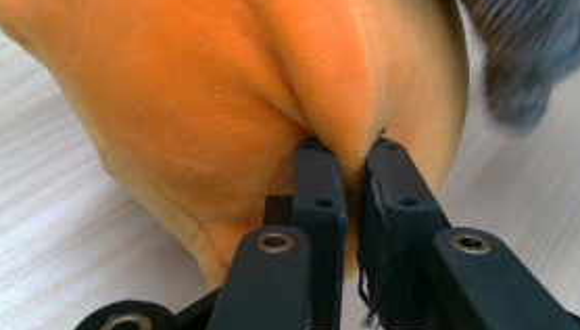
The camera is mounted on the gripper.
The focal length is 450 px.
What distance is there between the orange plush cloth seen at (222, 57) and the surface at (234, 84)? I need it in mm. 6
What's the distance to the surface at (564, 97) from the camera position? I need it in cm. 27.1
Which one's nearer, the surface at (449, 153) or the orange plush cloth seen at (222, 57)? orange plush cloth seen at (222, 57)
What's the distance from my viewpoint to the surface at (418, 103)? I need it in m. 0.114
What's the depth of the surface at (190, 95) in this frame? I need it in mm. 94
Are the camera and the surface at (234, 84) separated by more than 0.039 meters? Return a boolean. True
